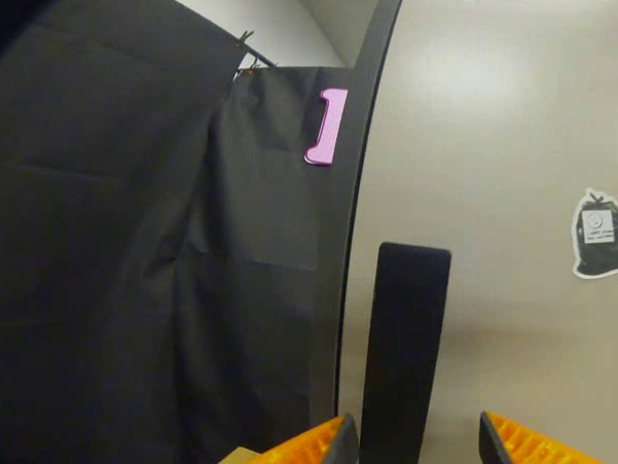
> Can you tell how far the tall black handle at 404,363 is from the camera? Give it in mm. Number only.
136
> From this vantage point, how far off is the pale cabinet door at 579,157? Give it in mm. Number only.
138
> Distance of the surface at 290,119 from the lens? Give it in mm. Number only.
1185
> please estimate depth for the surface at 499,331
Give it in mm. Number only.
143
